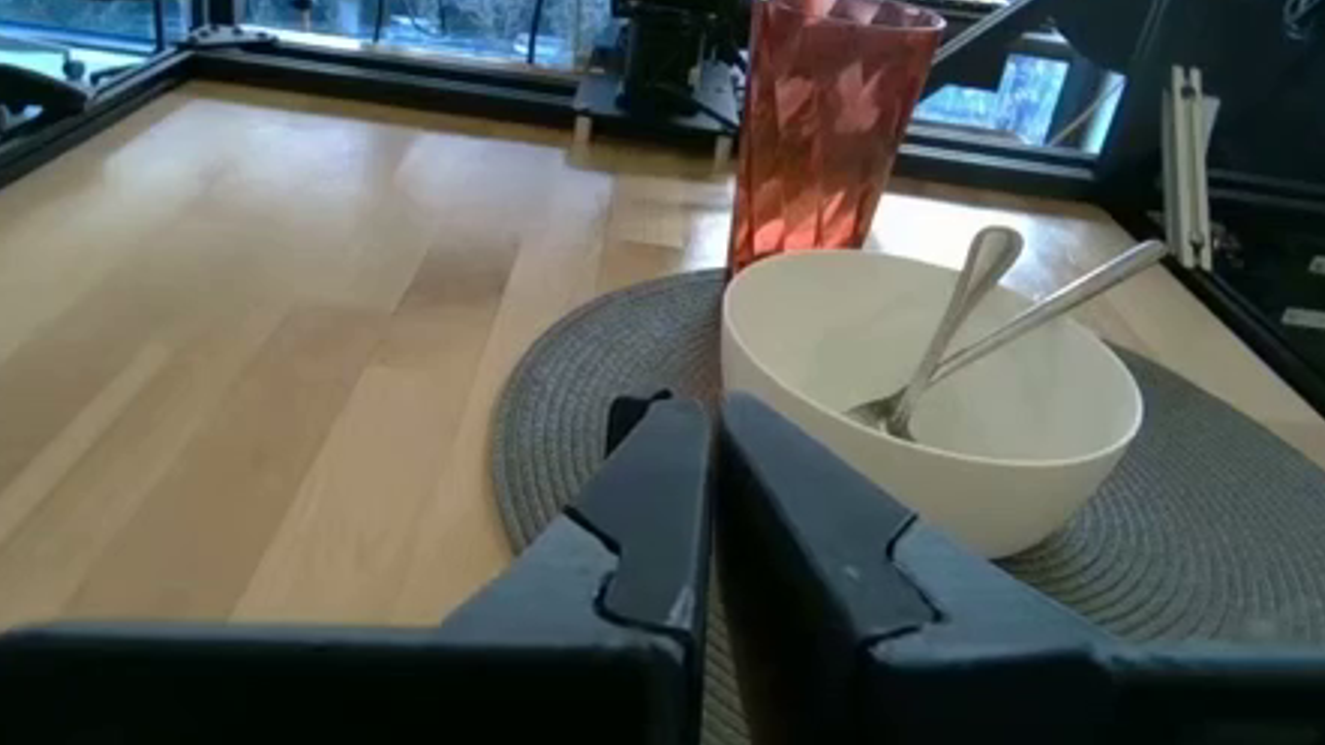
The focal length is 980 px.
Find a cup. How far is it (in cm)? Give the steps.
Location: (839, 55)
Endpoints: (742, 126), (900, 142)
Span in pixels = sqrt((900 - 742)^2 + (142 - 126)^2) = 159 px
True span ≈ 7.8 cm
Distance = focal length * true span / span in pixels = 980 * 7.8 / 159 = 48.1 cm
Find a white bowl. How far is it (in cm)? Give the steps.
Location: (1026, 422)
Endpoints: (759, 262), (1098, 485)
Span in pixels = sqrt((1098 - 759)^2 + (485 - 262)^2) = 406 px
True span ≈ 15.7 cm
Distance = focal length * true span / span in pixels = 980 * 15.7 / 406 = 37.9 cm
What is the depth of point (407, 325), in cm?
45.8
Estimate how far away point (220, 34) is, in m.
0.797
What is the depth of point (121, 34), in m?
2.943
